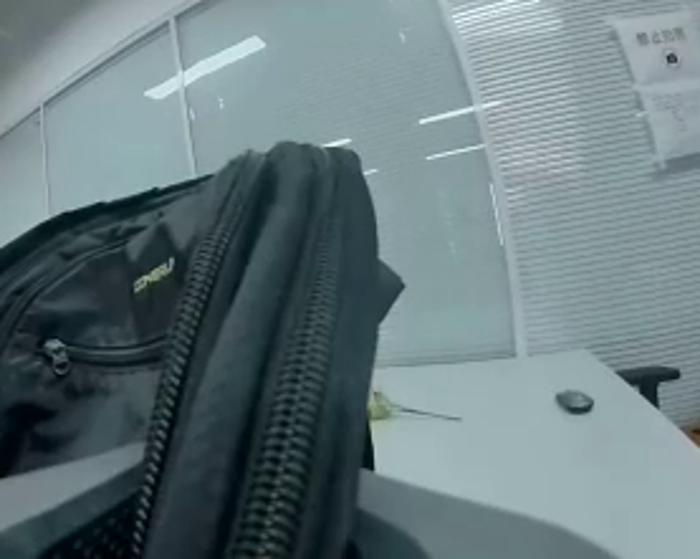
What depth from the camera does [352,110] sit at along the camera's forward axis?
1.305m

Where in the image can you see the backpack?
(66,340)

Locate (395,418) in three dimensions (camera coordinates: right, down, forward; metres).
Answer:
(0.112, 0.313, 0.883)

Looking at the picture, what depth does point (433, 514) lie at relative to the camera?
0.079 m

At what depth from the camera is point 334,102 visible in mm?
1316

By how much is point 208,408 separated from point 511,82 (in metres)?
1.399

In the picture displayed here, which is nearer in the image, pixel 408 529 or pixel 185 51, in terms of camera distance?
pixel 408 529

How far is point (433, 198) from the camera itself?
4.162 ft

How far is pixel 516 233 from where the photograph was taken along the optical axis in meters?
1.216

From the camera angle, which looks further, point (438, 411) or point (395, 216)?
point (395, 216)

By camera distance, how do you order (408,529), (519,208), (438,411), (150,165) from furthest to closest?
(150,165)
(519,208)
(438,411)
(408,529)

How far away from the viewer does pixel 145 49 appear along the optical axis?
1488 millimetres

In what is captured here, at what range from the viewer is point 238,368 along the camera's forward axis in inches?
3.24

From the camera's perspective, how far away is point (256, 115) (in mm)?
1383

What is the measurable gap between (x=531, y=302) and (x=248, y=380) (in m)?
1.277

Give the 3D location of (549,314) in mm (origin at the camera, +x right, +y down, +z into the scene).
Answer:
(618, 109, 1209)

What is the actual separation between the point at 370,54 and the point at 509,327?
39.79 inches

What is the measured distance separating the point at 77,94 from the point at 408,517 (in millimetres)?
2403
